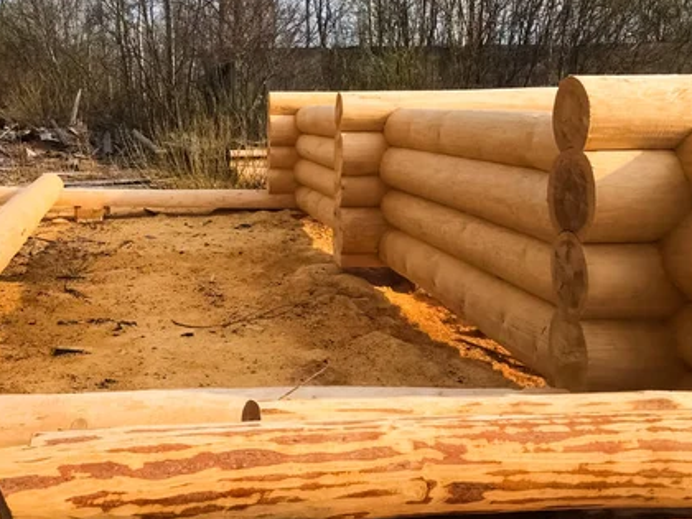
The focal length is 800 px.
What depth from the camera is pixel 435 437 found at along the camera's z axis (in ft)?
7.40

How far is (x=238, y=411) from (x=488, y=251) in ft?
6.62

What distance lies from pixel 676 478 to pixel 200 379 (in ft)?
8.74

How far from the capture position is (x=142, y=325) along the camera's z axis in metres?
5.48

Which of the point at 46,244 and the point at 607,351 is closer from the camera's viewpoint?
the point at 607,351

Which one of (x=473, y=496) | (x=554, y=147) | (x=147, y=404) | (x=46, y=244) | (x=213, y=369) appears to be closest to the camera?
(x=473, y=496)

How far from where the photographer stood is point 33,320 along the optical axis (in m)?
5.61

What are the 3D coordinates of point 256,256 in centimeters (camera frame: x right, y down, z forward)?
(-88, -3, 779)

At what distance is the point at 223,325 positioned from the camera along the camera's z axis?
216 inches

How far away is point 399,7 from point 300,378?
16.7m

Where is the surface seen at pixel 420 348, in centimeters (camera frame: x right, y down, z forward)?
(46, 55, 505)

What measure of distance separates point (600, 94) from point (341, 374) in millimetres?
2039

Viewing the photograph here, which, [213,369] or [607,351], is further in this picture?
[213,369]

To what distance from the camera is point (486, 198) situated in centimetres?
455

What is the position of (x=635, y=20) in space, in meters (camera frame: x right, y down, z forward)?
(7.12, -5.90, 20.15)

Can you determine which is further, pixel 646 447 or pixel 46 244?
pixel 46 244

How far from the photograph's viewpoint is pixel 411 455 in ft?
7.22

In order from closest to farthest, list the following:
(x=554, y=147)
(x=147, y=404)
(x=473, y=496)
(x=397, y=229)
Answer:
(x=473, y=496), (x=147, y=404), (x=554, y=147), (x=397, y=229)

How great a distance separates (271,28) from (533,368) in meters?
13.1

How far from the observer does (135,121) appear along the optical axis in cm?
1670

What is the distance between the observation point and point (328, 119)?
8.62 meters

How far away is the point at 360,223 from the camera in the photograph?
6.57 meters

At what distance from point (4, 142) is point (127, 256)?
9.31m
